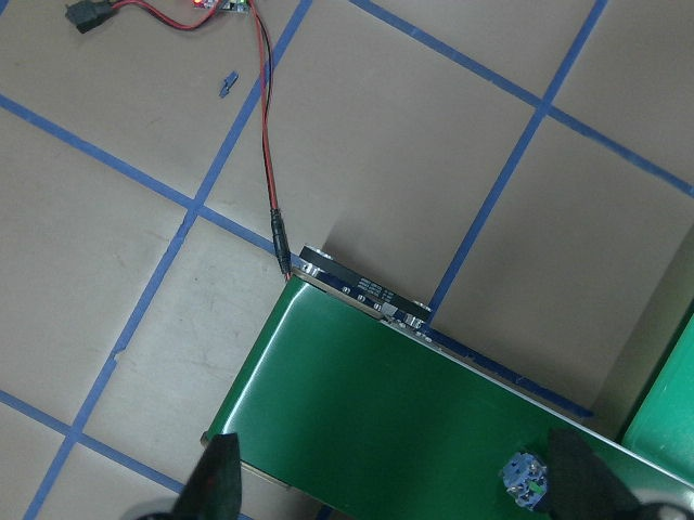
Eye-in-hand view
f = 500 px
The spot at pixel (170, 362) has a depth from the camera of 18.5 inches.
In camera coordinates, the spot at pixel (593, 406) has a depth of 19.1 inches.
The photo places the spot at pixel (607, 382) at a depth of 19.1 inches.
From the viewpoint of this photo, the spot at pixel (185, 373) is 18.5 inches away.
